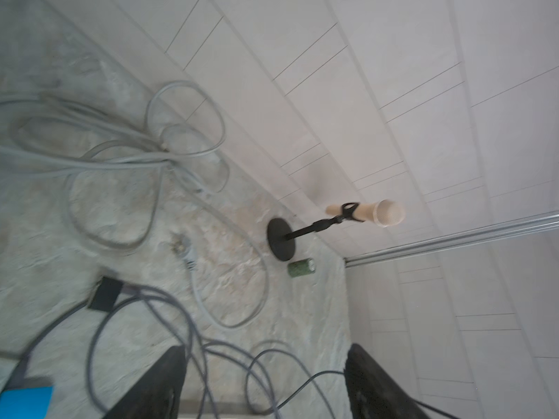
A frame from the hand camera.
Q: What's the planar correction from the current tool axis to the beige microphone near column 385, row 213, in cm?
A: right: 22.1cm, then down: 9.5cm
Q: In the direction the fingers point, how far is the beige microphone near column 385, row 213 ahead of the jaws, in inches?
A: 12.8in
